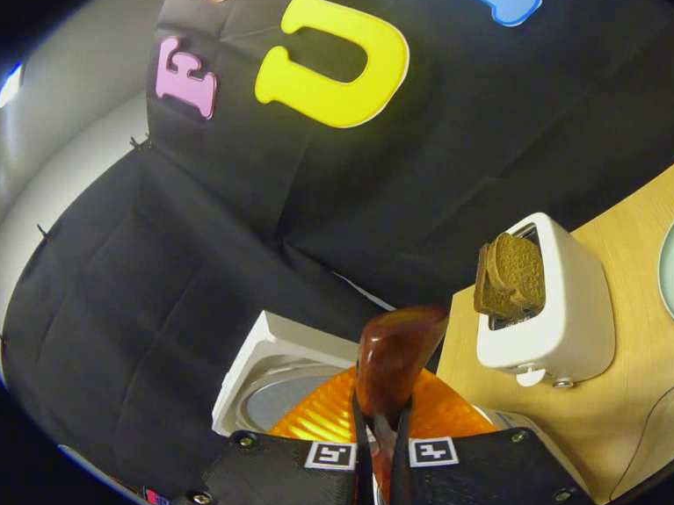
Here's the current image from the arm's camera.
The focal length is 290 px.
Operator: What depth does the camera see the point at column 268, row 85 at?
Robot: 18.7 inches
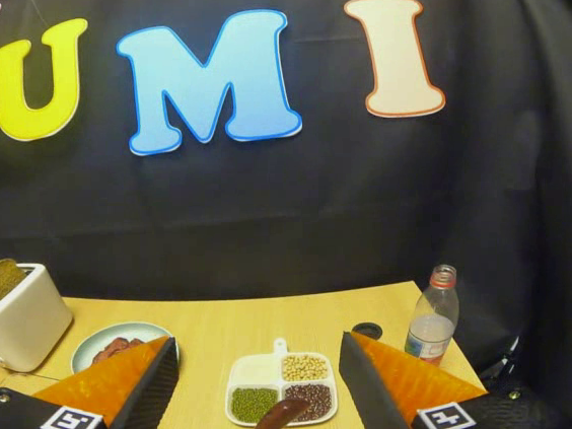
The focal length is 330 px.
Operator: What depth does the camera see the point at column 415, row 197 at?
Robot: 23.9 inches
